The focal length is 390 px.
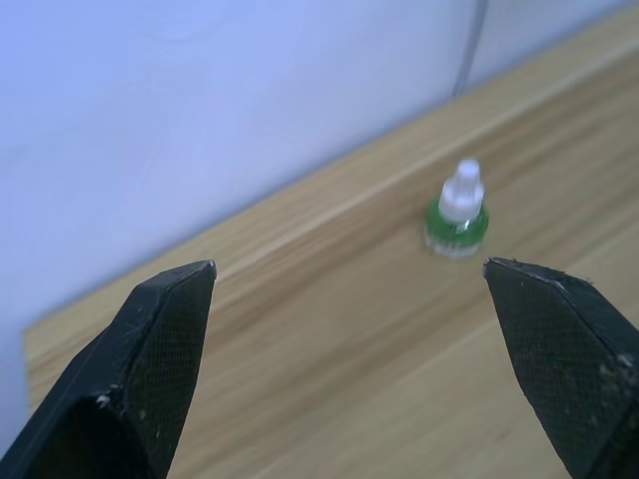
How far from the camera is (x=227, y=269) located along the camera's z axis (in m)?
0.327

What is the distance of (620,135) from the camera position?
308 mm

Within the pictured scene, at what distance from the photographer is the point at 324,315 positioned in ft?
0.932

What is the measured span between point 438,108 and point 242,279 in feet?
0.776

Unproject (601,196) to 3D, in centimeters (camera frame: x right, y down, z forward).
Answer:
(20.6, -3.1, 28.5)

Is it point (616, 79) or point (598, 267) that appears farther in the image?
point (616, 79)

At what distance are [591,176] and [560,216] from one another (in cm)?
4.5

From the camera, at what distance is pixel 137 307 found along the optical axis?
0.071m

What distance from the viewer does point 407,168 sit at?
338mm

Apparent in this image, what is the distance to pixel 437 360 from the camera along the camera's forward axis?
0.822ft

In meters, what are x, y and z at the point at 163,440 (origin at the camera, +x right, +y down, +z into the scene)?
(-0.027, 0.035, 0.067)

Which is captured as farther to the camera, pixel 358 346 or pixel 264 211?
pixel 264 211

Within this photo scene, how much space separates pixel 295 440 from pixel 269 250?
14.3 cm

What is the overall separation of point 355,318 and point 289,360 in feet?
0.179

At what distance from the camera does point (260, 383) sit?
27.1cm

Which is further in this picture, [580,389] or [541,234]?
[541,234]

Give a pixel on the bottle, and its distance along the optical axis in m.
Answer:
[456, 211], 0.264 m

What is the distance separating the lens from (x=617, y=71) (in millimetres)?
343
